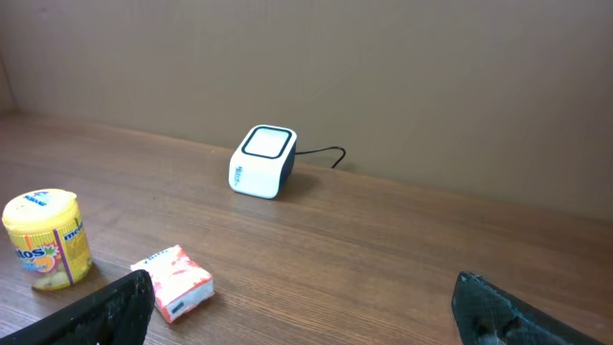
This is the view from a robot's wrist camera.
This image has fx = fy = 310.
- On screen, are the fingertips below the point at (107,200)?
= yes
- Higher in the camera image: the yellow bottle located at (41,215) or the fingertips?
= the yellow bottle located at (41,215)
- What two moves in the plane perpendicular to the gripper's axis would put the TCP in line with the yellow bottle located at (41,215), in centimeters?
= 24.9 to the left and 8.7 down
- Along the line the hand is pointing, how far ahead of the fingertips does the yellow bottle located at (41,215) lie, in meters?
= 0.174
